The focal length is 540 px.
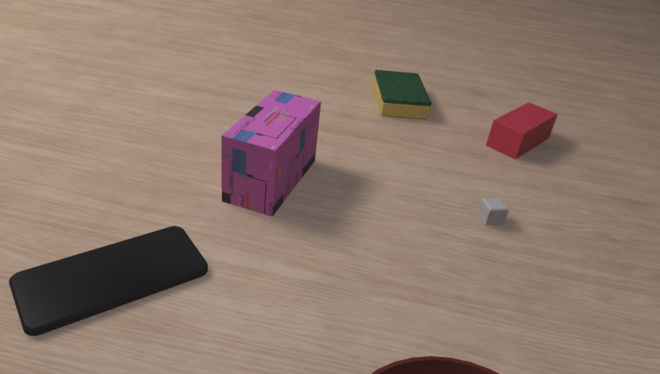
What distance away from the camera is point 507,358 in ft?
1.423

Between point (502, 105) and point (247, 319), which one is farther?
point (502, 105)

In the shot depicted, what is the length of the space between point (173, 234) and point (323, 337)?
174mm

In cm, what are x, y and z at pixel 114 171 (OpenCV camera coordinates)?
(-23.4, -1.7, 59.0)

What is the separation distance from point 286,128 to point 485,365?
0.285 meters

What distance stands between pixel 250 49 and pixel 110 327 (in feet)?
2.041

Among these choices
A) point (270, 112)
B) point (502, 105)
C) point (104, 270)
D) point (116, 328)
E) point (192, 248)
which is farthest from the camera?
point (502, 105)

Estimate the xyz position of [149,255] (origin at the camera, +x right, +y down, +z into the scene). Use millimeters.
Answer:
(-159, 60, 476)

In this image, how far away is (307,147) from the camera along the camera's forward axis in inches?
23.78

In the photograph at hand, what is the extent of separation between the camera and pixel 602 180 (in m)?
0.688

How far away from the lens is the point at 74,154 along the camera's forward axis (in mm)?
609

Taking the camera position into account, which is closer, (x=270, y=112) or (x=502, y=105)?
(x=270, y=112)

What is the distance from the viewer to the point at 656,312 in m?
0.497

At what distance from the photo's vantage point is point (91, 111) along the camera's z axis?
27.40 inches

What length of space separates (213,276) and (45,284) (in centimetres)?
13.3

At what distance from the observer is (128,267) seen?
1.513 ft

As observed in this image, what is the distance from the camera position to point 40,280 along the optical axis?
1.441 ft

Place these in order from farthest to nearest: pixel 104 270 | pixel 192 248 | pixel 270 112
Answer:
pixel 270 112 > pixel 192 248 > pixel 104 270

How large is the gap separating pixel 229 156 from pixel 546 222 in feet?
1.153

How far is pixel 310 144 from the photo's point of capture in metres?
0.613

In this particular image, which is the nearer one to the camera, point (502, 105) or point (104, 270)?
point (104, 270)

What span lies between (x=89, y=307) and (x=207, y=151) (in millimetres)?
265

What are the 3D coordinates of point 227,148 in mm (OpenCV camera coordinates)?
(-100, -37, 527)
